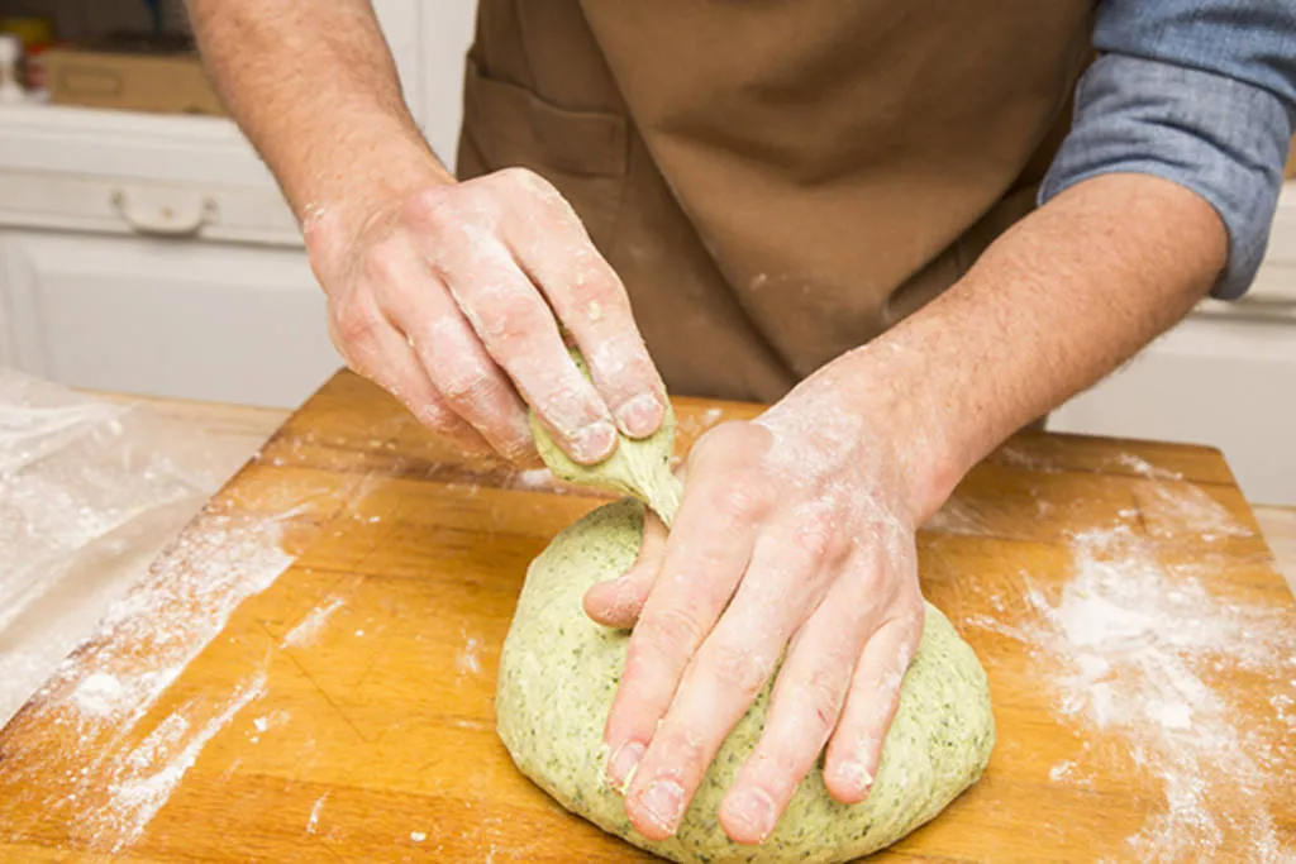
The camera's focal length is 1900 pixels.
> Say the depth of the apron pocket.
1153 mm
